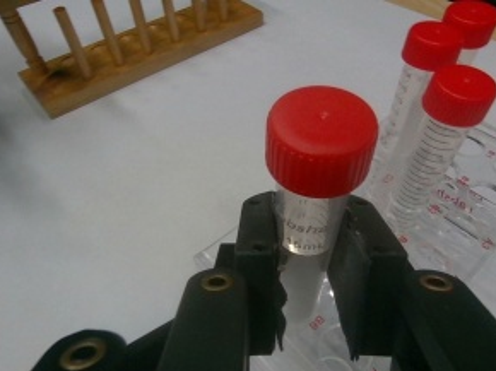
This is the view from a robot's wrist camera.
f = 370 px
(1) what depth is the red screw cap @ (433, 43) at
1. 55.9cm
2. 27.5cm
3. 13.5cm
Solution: 3
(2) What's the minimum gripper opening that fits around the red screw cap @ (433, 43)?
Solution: 1.9cm.
